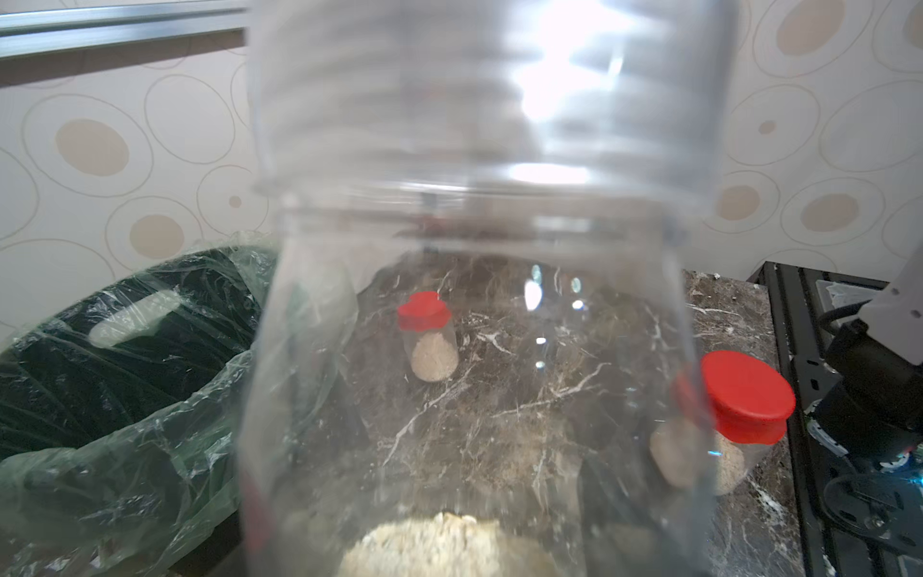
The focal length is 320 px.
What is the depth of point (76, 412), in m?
0.243
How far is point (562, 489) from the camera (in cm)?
8.3
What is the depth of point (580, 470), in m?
0.334
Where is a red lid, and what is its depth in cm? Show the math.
Location: (751, 395)
Endpoints: (712, 405), (790, 385)
Size in the image = sqrt((790 - 712)^2 + (405 - 385)^2) = 81 px
True size ≈ 6.4 cm
Depth = focal length * true size / size in the image = 320 * 6.4 / 81 = 25.3 cm
